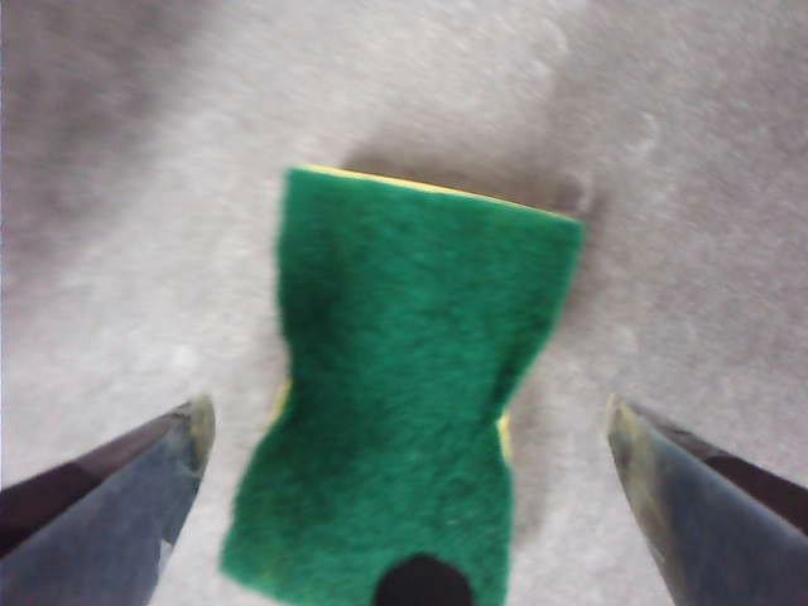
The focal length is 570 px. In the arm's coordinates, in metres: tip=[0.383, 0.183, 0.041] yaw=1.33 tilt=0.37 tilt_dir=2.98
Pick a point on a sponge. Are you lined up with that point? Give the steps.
Sponge: at (422, 293)
Going straight down, the gripper lands at: (413, 411)
Gap right in the image ≈ 0.002 m
Gap up in the image ≈ 0.027 m
Image right, in the arm's axes = (cos(yaw), sin(yaw)) = (cos(1.33), sin(1.33)) = (0.238, 0.971)
Image up, in the arm's axes = (-sin(yaw), cos(yaw)) = (-0.971, 0.238)
Move = gap right × image right + gap up × image up = 0.002 × (0.238, 0.971) + 0.027 × (-0.971, 0.238) = (-0.026, 0.008) m
Goal = tip + move = (0.383, 0.183) + (-0.026, 0.008) = (0.357, 0.191) m
Distance to move = √((-0.026)² + 0.008²) = 0.027 m
Lined up (within 0.02 m)? 0.027 ≥ 0.02, so no
